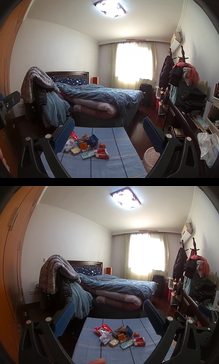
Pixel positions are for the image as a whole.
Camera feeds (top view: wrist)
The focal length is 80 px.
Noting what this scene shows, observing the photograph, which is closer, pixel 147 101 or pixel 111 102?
pixel 111 102

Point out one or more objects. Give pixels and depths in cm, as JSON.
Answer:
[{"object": "pale basket", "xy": [149, 157], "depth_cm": 51.3}, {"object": "table", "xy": [123, 157], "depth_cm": 37.1}]

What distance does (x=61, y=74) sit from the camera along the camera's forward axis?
2.18m

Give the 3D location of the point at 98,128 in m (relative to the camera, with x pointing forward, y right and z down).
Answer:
(0.671, -0.079, 0.290)

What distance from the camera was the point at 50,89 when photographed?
0.81 m

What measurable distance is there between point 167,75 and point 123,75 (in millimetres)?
2112

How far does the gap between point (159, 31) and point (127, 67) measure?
6.328 feet

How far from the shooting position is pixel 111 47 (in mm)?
3322

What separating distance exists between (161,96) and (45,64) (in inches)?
120.99

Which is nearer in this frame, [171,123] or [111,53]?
[171,123]

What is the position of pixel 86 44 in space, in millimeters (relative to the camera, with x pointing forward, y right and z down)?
(2898, -876, -2024)

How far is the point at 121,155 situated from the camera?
0.38 meters

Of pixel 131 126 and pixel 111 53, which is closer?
pixel 131 126

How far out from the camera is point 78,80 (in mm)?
2458

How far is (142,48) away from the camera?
8.978ft

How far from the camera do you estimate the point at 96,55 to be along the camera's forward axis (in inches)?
140.25

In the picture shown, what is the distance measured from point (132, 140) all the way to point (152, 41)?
337.6 centimetres

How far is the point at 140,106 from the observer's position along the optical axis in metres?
2.65
